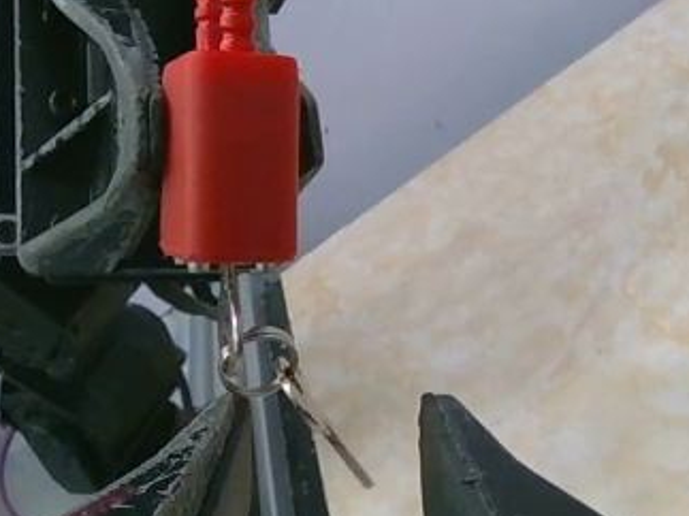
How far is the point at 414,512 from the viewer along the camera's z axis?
396 mm

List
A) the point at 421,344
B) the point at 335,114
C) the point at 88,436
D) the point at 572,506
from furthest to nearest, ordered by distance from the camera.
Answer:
the point at 335,114 > the point at 421,344 > the point at 88,436 > the point at 572,506

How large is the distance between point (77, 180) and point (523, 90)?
1.974ft

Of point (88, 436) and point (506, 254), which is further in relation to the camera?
point (506, 254)

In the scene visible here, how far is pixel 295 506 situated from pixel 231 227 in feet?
1.213

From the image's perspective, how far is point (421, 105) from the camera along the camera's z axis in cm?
73.1

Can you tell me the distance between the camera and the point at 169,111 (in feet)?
0.424

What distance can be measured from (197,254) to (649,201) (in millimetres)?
400

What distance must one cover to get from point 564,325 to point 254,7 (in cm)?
34.2

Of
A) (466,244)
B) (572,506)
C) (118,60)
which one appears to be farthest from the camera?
(466,244)

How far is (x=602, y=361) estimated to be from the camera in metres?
0.396

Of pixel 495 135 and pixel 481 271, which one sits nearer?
pixel 481 271

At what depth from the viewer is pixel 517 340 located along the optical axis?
0.449 metres

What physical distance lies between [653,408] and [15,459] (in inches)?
22.50

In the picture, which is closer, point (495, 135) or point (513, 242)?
point (513, 242)

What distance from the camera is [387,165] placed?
748mm

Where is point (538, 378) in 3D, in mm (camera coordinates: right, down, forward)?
(97, 60, 414)

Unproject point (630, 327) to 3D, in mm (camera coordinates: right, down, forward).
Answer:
(140, 34, 403)

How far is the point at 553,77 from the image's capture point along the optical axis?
736mm

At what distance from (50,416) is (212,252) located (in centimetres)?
32.0

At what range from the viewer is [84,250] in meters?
0.177

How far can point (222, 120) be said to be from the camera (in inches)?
4.73

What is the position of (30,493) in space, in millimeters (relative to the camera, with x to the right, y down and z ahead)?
(-249, 187, 658)
